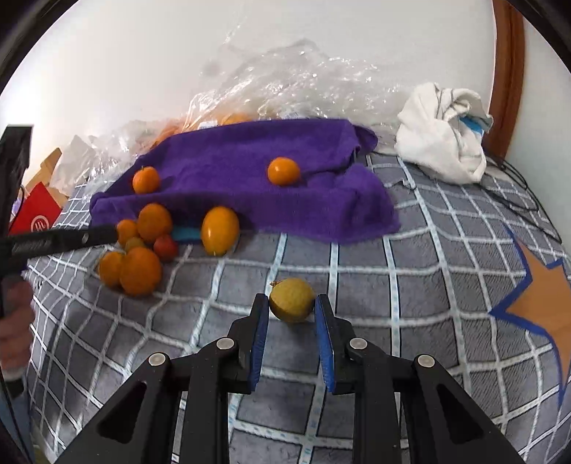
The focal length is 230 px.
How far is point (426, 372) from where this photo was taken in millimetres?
52

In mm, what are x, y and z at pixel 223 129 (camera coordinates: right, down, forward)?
(-104, -174, 346)

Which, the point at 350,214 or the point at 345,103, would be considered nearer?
the point at 350,214

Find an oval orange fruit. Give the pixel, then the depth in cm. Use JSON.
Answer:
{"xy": [219, 230], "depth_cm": 17.4}

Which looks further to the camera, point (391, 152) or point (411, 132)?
point (391, 152)

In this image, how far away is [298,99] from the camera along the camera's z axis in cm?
36.5

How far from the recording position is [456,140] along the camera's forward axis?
19.2cm

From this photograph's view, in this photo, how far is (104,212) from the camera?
0.224 metres

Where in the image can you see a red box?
(36, 213)

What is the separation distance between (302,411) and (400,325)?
0.079 m

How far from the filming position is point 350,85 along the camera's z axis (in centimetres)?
34.4

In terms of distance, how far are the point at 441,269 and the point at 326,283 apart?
3.42 inches

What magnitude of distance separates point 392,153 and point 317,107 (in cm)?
15.4

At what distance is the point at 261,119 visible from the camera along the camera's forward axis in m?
0.368

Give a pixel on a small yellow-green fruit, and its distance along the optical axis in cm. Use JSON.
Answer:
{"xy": [292, 300], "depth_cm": 11.1}

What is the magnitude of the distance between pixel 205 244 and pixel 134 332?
0.312ft

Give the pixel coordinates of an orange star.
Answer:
(544, 305)

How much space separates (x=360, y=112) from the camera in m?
0.361

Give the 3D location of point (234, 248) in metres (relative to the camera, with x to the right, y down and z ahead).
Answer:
(-0.043, 0.014, 0.186)

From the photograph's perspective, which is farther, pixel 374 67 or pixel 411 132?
pixel 374 67

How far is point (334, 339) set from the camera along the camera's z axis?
0.077 metres
